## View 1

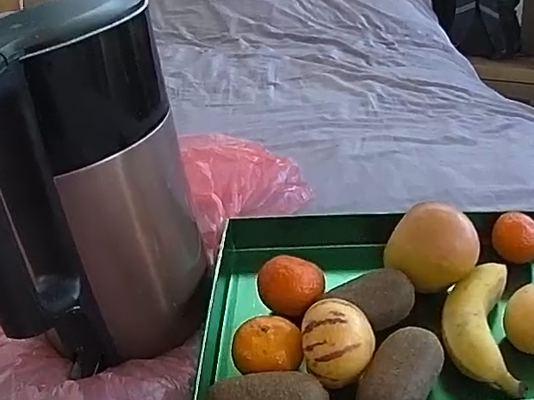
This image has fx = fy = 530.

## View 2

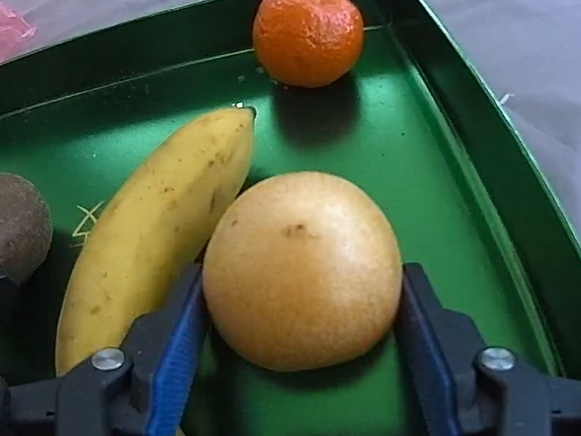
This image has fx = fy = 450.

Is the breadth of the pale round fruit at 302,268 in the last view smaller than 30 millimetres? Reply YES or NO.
NO

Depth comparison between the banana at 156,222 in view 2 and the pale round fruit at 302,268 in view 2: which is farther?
the banana

